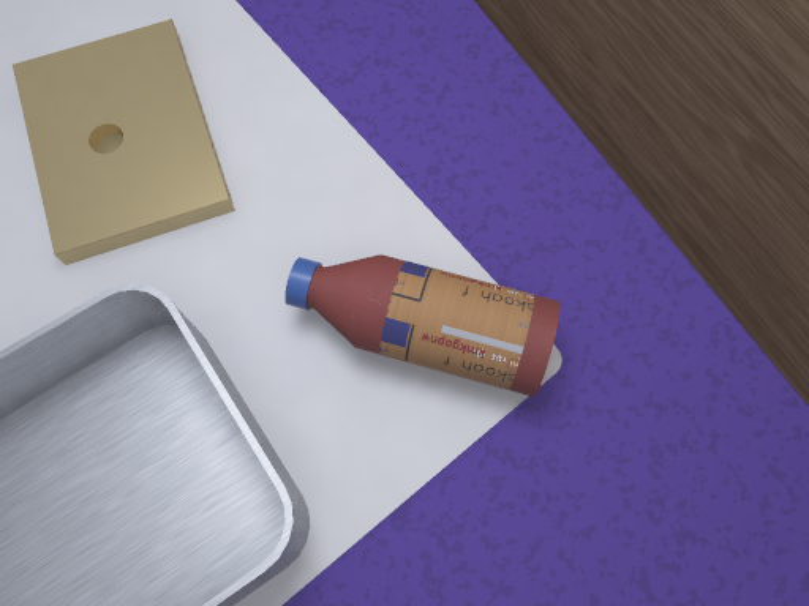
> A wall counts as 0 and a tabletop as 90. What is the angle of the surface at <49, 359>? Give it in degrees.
0
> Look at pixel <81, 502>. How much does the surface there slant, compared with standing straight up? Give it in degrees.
90
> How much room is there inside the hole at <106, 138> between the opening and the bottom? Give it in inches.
0.5
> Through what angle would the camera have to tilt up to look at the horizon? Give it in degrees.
71
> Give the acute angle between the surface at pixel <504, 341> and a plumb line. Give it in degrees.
68
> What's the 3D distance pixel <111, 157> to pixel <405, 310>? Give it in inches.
9.2
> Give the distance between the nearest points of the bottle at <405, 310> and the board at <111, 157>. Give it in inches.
2.8
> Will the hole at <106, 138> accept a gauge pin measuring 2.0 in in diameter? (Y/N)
N
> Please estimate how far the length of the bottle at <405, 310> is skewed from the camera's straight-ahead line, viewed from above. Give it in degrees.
74
